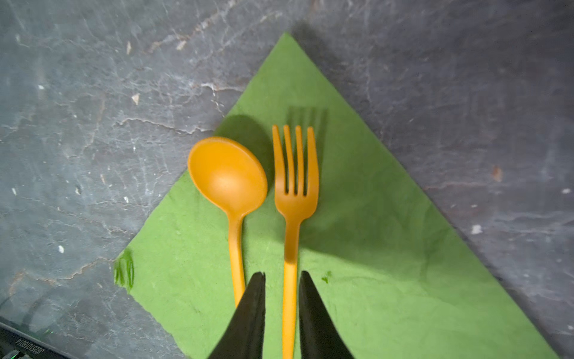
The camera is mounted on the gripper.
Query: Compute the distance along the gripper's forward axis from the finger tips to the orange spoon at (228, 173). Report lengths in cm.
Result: ~2.8cm.
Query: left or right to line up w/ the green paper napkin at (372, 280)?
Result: Right.
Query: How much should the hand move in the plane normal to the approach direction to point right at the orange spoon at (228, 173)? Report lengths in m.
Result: Left by 0.025m, then up by 0.041m.
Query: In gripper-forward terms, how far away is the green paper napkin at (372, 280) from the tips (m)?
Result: ~0.009m.
